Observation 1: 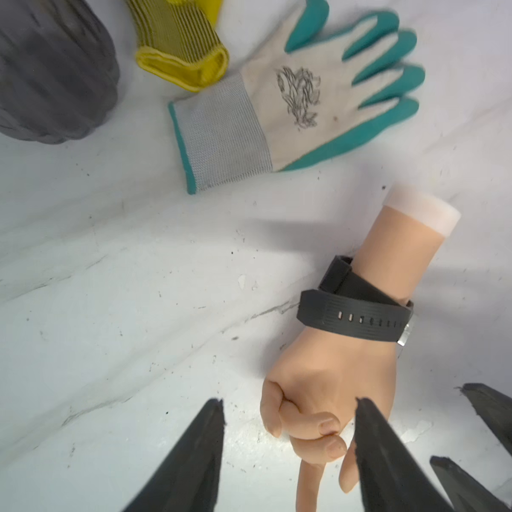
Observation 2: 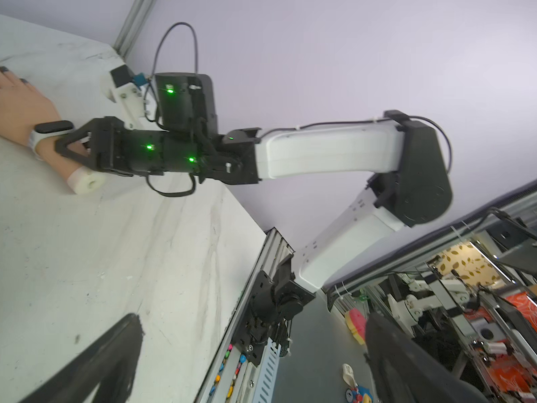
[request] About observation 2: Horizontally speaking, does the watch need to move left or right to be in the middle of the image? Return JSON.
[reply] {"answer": "right"}
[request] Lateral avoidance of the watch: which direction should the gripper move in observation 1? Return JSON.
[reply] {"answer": "left"}
